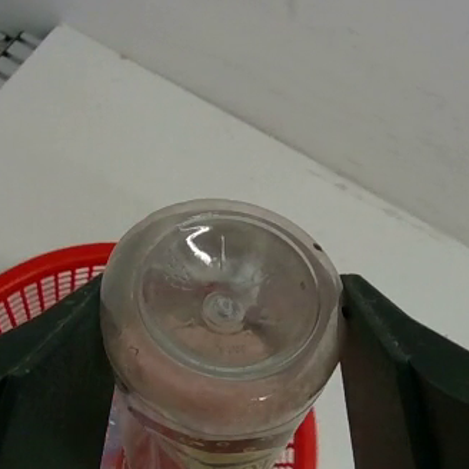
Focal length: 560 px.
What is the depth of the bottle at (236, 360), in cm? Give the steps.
Actual size ≈ 5.1 cm
Endpoints: (112, 365), (337, 356)
Apparent size = √((337 − 112)² + (365 − 356)²) = 225 px
Distance = focal length × actual size / apparent size = 560 × 5.1 / 225 = 12.7 cm
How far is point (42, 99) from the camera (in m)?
0.66
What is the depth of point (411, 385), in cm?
7.8
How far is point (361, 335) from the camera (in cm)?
11.2
